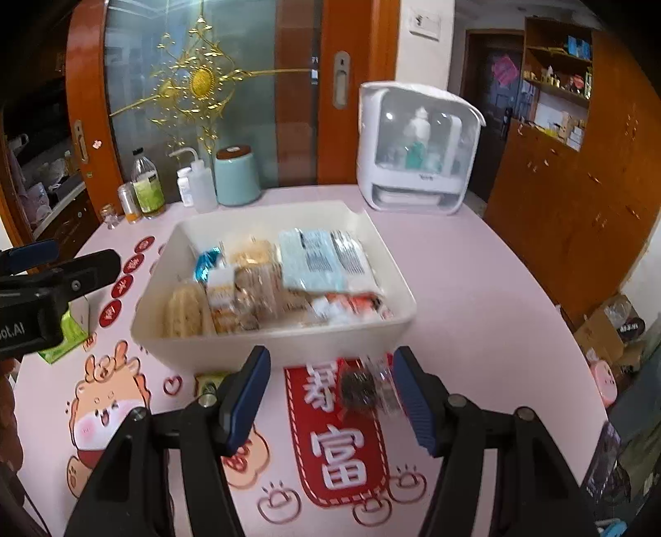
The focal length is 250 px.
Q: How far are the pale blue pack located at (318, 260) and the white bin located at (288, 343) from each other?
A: 13.2 cm.
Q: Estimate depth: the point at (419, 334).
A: 32.9 cm.
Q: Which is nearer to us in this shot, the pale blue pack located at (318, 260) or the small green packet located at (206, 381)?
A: The small green packet.
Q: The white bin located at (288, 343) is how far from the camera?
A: 23.7 cm.
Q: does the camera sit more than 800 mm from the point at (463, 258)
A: No.
